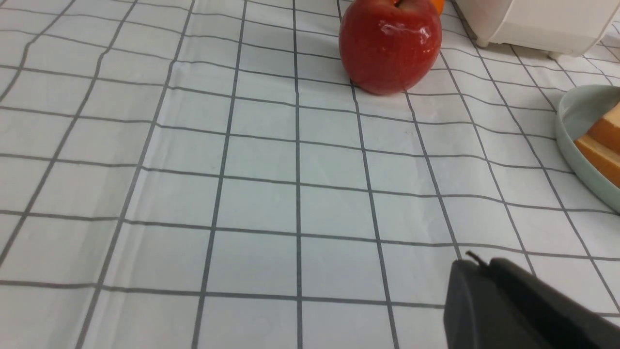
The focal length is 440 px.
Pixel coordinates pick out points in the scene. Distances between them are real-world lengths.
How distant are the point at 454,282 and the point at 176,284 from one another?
0.460 feet

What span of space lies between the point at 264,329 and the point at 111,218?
97 millimetres

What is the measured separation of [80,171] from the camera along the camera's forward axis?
241 millimetres

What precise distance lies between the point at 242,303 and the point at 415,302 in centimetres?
8.9

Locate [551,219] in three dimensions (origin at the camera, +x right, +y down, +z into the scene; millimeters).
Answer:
(162, 27, 299)

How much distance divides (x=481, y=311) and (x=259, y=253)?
0.498ft

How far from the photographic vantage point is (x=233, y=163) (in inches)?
10.69

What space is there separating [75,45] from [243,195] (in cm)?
18.2

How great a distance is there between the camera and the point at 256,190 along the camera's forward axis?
259mm

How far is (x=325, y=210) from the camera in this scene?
26.0 centimetres

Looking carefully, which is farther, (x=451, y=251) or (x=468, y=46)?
(x=468, y=46)

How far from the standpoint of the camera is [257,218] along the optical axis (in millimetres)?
244

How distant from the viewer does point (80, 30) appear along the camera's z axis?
333 millimetres

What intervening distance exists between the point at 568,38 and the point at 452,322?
0.421 metres

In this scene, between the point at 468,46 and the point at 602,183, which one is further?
the point at 468,46

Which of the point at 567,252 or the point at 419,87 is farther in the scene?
the point at 419,87

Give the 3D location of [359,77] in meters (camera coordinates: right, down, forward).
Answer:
(0.036, -0.080, 0.341)

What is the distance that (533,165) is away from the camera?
13.38 inches

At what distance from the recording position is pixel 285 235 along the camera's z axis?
0.241 meters

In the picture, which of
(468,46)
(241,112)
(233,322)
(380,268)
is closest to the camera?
(233,322)

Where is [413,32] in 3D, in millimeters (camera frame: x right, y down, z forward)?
(72, -106, 314)

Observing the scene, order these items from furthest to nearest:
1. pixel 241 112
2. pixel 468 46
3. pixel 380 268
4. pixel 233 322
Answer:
pixel 468 46, pixel 241 112, pixel 380 268, pixel 233 322

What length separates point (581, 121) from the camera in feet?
1.270
